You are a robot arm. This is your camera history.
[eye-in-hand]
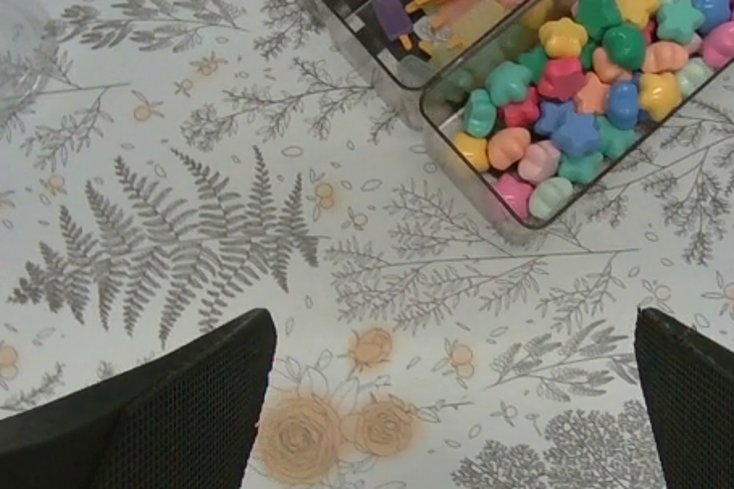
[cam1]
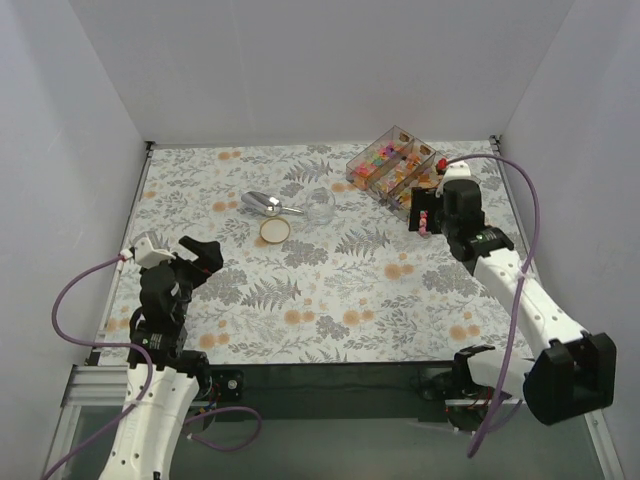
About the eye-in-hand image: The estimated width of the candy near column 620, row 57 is 20mm.
